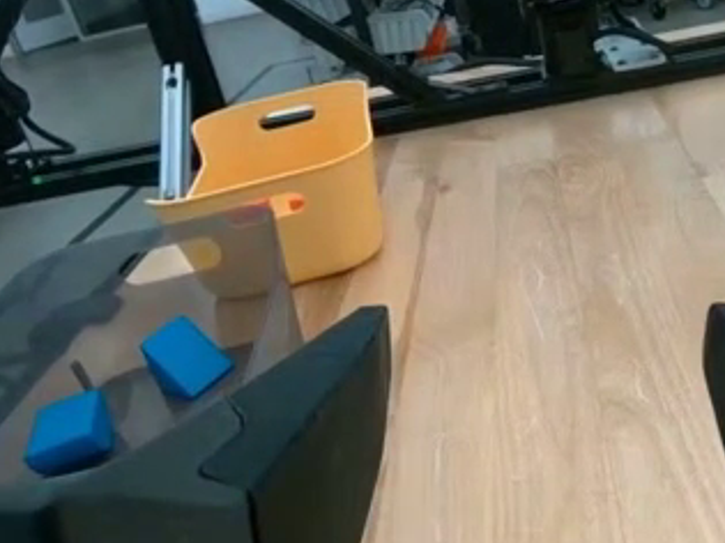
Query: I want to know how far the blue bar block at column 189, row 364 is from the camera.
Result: 37.7 cm.
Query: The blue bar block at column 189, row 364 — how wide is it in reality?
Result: 3.9 cm.
